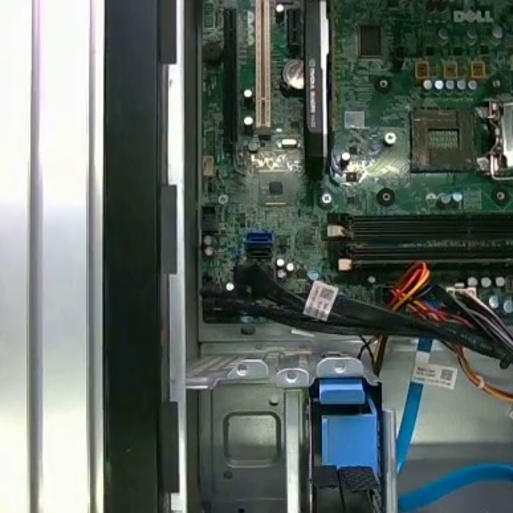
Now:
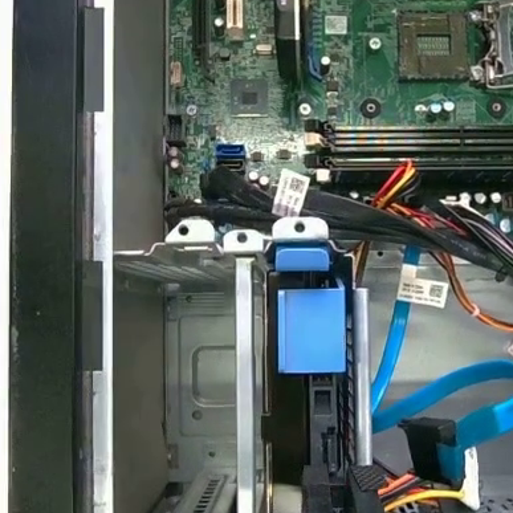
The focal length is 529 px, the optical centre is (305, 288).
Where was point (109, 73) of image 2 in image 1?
[181, 240]
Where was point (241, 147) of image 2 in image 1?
[269, 235]
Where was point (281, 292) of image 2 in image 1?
[324, 419]
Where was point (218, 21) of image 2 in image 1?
[247, 120]
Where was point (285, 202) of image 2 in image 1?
[315, 306]
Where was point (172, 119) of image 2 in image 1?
[206, 210]
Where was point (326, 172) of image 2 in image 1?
[347, 262]
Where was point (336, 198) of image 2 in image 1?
[360, 302]
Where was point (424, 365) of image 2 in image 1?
[434, 428]
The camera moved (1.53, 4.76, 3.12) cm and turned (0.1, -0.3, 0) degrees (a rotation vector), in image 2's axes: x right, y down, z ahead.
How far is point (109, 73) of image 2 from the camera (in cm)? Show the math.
Match in image 1: (181, 240)
Lens distortion: small
Without the rotation = (181, 240) rotated by (-0.1, 0.3, 0) degrees = (184, 241)
Parallax in y = 241 - 73 = 168 px
Pixels from centre = 241 - 288 = -47 px
Depth = (focal length * move down - pixels from centre * move ahead) / parallax = (529 * 4.76 - (-47) * 3.12) / 168 = (2518.04 - (-146.64)) / 168 = 2664.68 / 168 = 15.9 cm
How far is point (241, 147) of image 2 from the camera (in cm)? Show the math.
Match in image 1: (269, 235)
Lens distortion: small
Without the rotation = (269, 235) rotated by (-0.1, 0.3, 0) degrees = (272, 236)
Parallax in y = 236 - 147 = 89 px
Pixels from centre = 236 - 288 = -52 px
Depth = (focal length * move down - pixels from centre * move ahead) / parallax = (529 * 4.76 - (-52) * 3.12) / 89 = (2518.04 - (-162.24)) / 89 = 2680.28 / 89 = 30.1 cm
